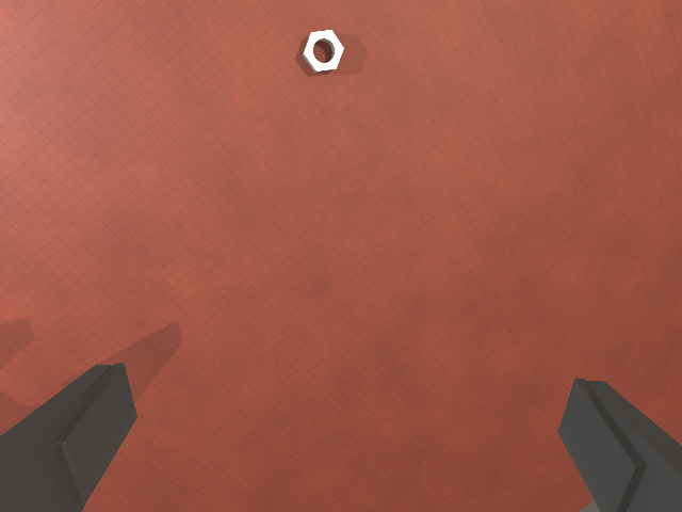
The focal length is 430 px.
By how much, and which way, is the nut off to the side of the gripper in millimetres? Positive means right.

-14

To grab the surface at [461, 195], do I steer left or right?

right

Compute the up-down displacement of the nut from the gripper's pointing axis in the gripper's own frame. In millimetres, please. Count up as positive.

71

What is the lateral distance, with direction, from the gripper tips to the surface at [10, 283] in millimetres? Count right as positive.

-273

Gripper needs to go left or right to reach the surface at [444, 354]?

right

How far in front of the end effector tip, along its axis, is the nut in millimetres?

275

